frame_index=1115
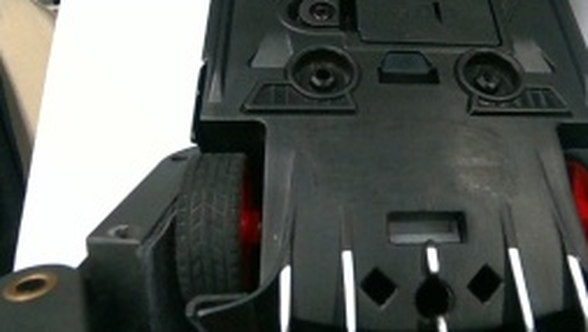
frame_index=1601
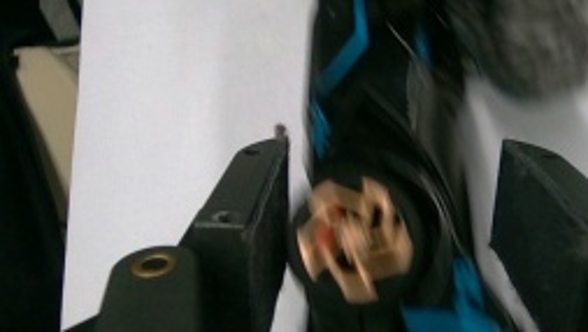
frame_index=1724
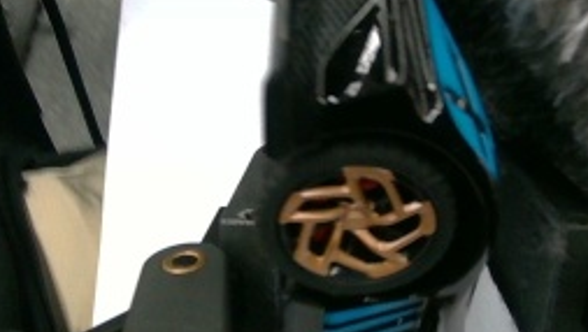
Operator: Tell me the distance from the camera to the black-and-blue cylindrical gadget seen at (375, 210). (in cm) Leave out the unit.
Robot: 6.8
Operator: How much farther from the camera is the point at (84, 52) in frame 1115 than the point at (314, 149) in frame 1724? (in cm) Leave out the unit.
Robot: 6.7
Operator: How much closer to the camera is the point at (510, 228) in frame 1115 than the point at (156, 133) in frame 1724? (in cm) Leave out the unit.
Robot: 17.0
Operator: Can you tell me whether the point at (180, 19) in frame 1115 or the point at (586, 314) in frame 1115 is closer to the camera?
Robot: point at (586, 314) in frame 1115
